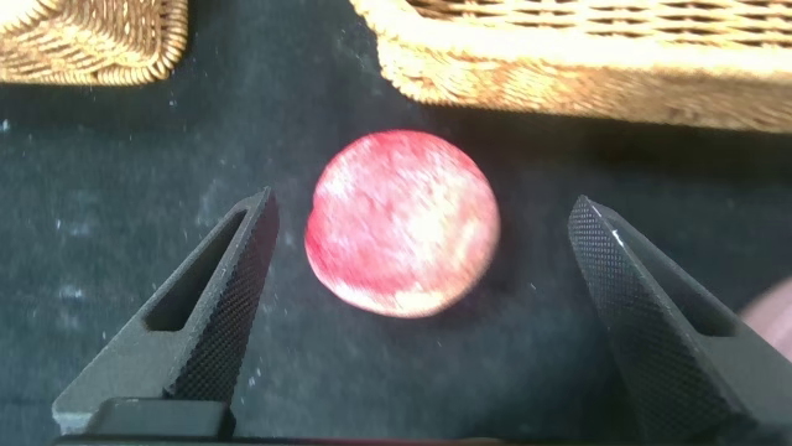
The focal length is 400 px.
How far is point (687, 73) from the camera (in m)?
0.109
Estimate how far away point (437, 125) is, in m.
0.179
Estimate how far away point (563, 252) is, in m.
0.176
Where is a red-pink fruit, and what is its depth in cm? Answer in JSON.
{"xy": [402, 222], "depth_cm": 11.8}
